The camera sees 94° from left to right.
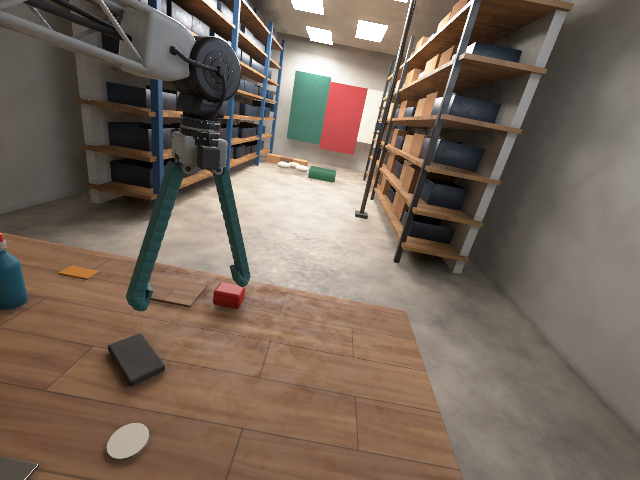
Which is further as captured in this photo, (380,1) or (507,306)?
(380,1)

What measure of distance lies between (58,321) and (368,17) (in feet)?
23.22

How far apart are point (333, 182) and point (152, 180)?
4.21 metres

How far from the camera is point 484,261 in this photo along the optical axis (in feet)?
11.73

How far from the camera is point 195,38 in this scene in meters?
0.43

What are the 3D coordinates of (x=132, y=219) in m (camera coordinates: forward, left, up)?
(3.150, 1.975, 0.216)

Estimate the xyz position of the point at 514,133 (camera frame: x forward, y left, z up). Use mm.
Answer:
(2727, -1774, 971)

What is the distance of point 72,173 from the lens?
3.41m

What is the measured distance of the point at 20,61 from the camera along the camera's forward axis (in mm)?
2657

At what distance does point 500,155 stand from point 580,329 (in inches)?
62.48

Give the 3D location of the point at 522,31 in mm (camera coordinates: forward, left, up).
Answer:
(2811, -1904, 1960)

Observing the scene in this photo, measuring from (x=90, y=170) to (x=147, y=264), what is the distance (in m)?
3.42

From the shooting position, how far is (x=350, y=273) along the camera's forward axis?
291.7 cm

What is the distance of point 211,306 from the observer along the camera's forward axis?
873 millimetres

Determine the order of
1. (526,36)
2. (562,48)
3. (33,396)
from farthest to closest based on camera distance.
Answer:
(562,48), (526,36), (33,396)

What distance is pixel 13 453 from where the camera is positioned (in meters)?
0.46

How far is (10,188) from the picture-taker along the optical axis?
2.78 metres

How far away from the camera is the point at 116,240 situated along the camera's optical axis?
2.68m

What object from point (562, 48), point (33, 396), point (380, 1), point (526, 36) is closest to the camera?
point (33, 396)

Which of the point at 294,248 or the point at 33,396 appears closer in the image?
the point at 33,396

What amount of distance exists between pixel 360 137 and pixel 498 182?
6390 millimetres

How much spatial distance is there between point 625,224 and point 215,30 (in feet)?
18.53

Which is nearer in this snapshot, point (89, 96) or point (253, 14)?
point (89, 96)
